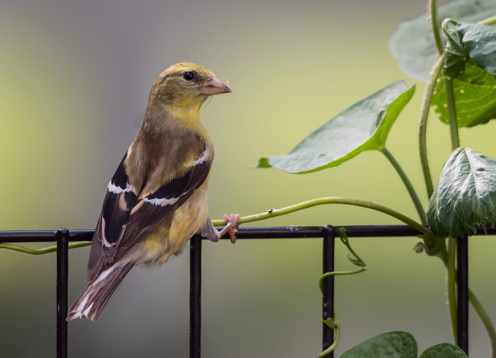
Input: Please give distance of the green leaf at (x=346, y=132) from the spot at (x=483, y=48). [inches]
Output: 2.8 in.
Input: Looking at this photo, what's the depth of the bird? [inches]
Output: 11.9 in.
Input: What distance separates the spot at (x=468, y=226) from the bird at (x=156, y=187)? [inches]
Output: 4.9 in.
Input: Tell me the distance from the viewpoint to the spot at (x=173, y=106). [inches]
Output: 13.5 in.
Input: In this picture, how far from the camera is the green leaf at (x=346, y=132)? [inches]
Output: 12.2 in.
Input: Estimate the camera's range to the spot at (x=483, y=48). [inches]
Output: 10.0 in.
